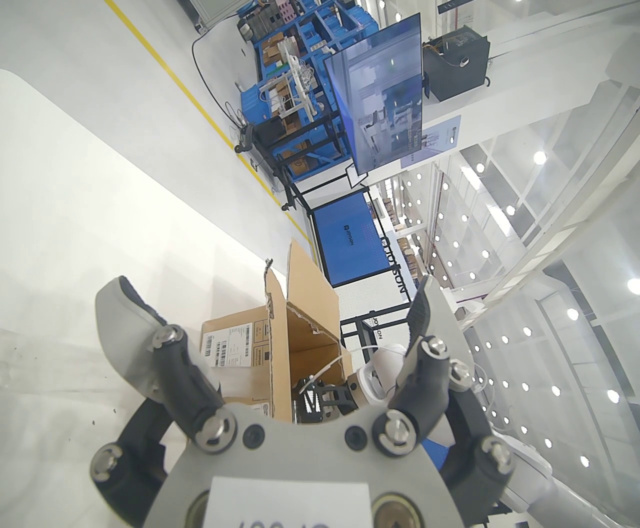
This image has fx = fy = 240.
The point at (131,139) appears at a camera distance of 1.2 m.
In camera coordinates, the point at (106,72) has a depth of 1.1 m.
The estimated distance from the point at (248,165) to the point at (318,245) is 1.8 m.
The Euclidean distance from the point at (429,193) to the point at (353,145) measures 3.5 m.
